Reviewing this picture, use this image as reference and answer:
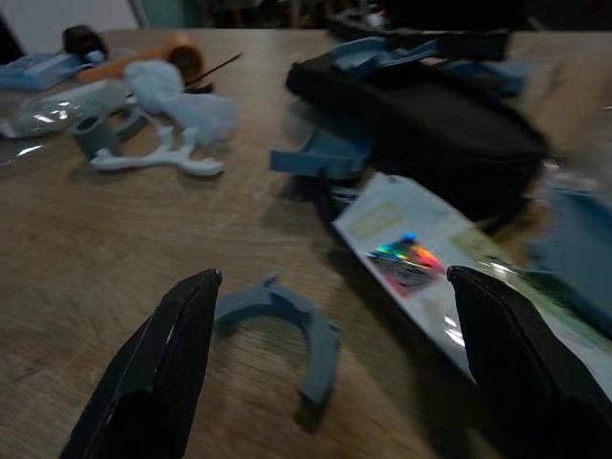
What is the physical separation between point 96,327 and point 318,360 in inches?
4.23

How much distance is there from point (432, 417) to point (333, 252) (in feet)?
0.287

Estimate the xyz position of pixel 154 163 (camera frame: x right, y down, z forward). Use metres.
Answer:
(-0.110, -0.044, 0.284)

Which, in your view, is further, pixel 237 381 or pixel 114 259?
pixel 114 259

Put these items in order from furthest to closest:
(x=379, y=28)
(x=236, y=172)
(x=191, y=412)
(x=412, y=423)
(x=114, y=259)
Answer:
(x=379, y=28), (x=236, y=172), (x=114, y=259), (x=412, y=423), (x=191, y=412)

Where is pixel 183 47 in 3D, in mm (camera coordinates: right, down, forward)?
(-118, -171, 377)

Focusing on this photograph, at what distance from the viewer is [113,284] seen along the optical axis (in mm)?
199

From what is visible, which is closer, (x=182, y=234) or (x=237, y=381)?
(x=237, y=381)

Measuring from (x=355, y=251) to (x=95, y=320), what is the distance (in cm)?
12.6

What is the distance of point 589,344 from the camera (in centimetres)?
11.8

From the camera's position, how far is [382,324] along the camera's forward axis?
16.2cm

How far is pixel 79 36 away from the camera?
0.447 meters

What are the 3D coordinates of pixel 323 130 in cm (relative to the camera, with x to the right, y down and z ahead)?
(1.3, -6.9, 28.8)

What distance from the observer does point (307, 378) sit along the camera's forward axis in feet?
0.455

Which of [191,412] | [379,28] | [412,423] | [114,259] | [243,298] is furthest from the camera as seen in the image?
[379,28]

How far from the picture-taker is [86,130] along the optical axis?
0.917 ft

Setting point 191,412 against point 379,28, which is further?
point 379,28

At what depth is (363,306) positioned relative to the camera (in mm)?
170

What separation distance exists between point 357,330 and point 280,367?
3.4 cm

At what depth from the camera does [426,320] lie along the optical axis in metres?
0.133

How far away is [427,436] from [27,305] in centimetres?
19.4

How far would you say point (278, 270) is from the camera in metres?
0.193

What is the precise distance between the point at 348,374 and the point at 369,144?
0.487 ft
